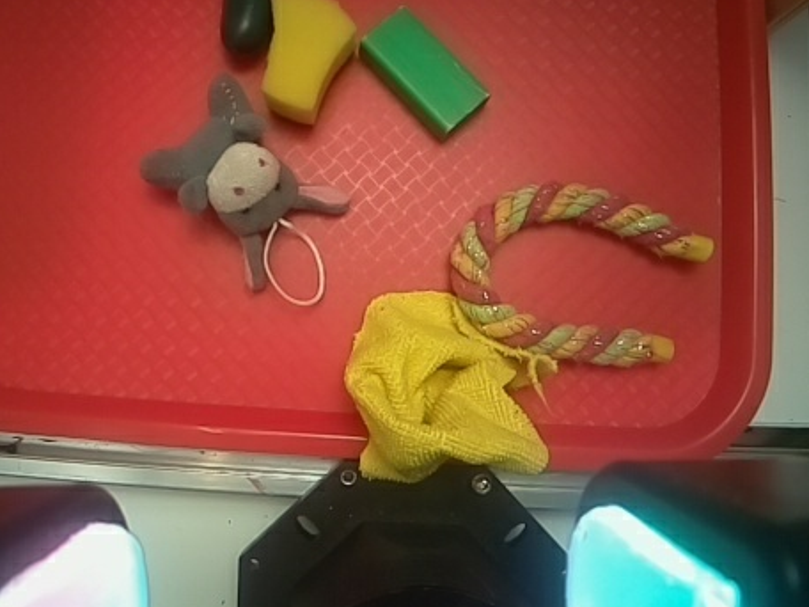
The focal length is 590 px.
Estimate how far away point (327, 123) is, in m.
0.284
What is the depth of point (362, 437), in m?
0.267
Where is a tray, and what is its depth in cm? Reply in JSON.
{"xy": [68, 311], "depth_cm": 28.3}
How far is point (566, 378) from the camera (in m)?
0.274
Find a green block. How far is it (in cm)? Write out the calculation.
Location: (424, 70)
Edges: (378, 25), (467, 119)
Apparent span = √((467 − 378)² + (119 − 25)²) = 129 px
Physical span ≈ 6.2 cm
Distance from the camera = focal length × physical span ÷ apparent span = 590 × 6.2 ÷ 129 = 28.4 cm
